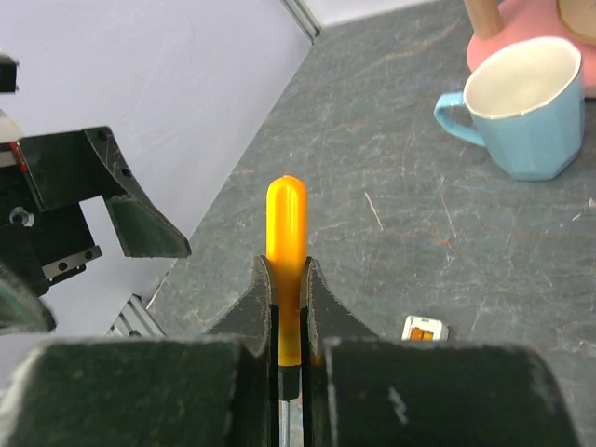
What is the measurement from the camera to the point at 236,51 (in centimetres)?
76.7

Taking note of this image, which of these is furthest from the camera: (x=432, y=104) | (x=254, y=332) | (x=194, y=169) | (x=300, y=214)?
(x=194, y=169)

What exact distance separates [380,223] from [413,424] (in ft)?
1.403

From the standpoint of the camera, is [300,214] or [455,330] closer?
[300,214]

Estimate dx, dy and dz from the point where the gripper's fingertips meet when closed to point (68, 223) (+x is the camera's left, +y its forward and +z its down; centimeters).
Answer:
(16.5, 11.5, -1.8)

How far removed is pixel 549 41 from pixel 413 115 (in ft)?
0.709

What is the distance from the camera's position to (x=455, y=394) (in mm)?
31

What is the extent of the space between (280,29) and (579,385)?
0.825 meters

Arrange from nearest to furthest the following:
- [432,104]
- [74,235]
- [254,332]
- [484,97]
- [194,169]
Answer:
[254,332], [74,235], [484,97], [432,104], [194,169]

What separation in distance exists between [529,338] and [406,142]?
0.282 m

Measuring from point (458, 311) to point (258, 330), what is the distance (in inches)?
12.05

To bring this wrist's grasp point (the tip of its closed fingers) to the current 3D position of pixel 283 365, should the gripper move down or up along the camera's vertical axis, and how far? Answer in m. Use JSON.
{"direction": "down", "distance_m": 0.037}

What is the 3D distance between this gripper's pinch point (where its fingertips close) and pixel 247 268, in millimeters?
422

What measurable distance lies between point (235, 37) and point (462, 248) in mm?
643

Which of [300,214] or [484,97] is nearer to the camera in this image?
[300,214]

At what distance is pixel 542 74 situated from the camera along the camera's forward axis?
0.970 feet

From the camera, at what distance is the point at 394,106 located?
535 millimetres

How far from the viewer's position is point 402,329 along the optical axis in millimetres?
365

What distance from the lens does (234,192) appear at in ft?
2.286

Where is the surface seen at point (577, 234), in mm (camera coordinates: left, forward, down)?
(-242, 310, 9)

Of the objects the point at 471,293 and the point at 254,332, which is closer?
the point at 254,332

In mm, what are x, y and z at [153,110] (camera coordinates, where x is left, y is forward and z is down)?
(274, 692, -217)

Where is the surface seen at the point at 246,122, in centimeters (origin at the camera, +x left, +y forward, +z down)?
(11.2, 81.6, -22.8)

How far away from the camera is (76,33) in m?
0.591

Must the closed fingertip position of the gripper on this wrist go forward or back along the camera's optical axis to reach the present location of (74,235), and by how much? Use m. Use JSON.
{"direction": "forward", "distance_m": 0.117}

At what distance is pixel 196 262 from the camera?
0.659 metres

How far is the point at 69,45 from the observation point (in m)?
0.588
